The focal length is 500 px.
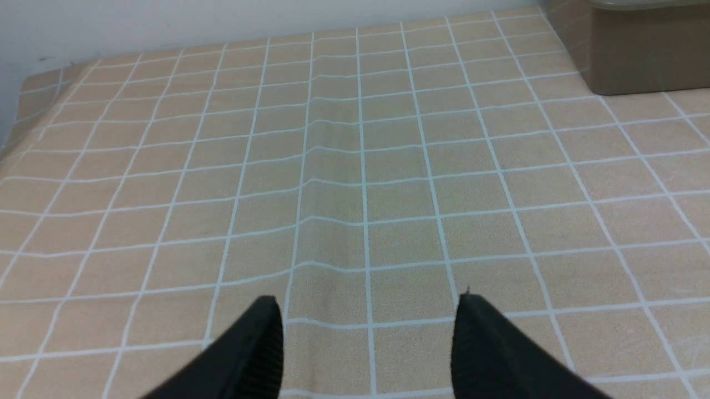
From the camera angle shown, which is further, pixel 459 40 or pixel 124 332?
pixel 459 40

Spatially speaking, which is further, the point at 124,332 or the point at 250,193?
the point at 250,193

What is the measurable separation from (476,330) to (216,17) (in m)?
0.534

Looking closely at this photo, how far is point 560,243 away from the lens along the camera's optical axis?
0.300 meters

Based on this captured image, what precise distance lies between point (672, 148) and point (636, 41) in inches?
3.13

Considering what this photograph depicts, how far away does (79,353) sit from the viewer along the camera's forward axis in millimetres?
273

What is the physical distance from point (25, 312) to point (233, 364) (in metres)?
0.279

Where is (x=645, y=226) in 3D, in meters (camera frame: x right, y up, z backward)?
(0.174, -0.013, -0.304)

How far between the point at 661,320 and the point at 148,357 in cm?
26.8

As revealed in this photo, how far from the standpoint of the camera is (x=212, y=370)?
3.26 inches

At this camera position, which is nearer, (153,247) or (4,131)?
(153,247)

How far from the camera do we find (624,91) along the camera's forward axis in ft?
1.307

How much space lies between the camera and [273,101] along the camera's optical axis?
450 millimetres

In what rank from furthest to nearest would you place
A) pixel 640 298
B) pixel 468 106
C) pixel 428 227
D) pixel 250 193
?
pixel 468 106, pixel 250 193, pixel 428 227, pixel 640 298

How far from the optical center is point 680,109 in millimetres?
387

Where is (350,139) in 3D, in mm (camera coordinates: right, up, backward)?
(-5, 52, -396)

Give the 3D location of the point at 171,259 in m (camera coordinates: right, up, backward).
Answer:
(-0.118, -0.034, -0.320)

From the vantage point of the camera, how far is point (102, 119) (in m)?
0.457

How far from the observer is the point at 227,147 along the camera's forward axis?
1.326 ft

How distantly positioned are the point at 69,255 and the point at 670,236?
37.7cm

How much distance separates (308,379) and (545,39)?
0.400 meters

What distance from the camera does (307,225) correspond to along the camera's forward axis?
32.9cm

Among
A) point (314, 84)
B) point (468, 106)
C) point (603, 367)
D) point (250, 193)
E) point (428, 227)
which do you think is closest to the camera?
point (603, 367)
